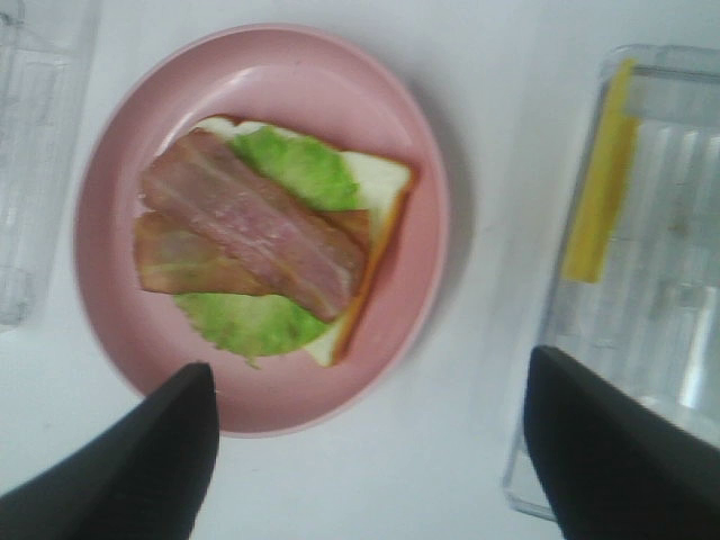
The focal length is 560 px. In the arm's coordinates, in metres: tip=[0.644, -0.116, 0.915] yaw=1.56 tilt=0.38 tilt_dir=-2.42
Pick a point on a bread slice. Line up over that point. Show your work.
Bread slice: pixel (384, 179)
Where the gripper would land: (434, 293)
Error right in the picture ≈ -0.027 m
Error up in the picture ≈ 0.053 m
Picture right, in the arm's axes = (cos(yaw), sin(yaw)) = (cos(1.56), sin(1.56)) = (0.011, 1.000)
Picture up, in the arm's axes = (-sin(yaw), cos(yaw)) = (-1.000, 0.011)
Move = error right × picture right + error up × picture up = -0.027 × (0.011, 1.000) + 0.053 × (-1.000, 0.011) = (-0.053, -0.026) m
Goal = tip + move = (0.644, -0.116) + (-0.053, -0.026) = (0.591, -0.142) m
Length of the move = √((-0.053)² + (-0.026)²) = 0.059 m
Lined up before the move (within 0.02 m)? 0.059 ≥ 0.02, so no
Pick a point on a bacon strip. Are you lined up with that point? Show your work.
Bacon strip: pixel (198, 185)
Where the gripper would land: (434, 293)
Error right in the picture ≈ -0.122 m
Error up in the picture ≈ 0.050 m
Picture right, in the arm's axes = (cos(yaw), sin(yaw)) = (cos(1.56), sin(1.56)) = (0.011, 1.000)
Picture up, in the arm's axes = (-sin(yaw), cos(yaw)) = (-1.000, 0.011)
Move = error right × picture right + error up × picture up = -0.122 × (0.011, 1.000) + 0.050 × (-1.000, 0.011) = (-0.051, -0.121) m
Goal = tip + move = (0.644, -0.116) + (-0.051, -0.121) = (0.593, -0.237) m
Length of the move = √((-0.051)² + (-0.121)²) = 0.131 m
Lined up (within 0.02 m)? 0.131 ≥ 0.02, so no
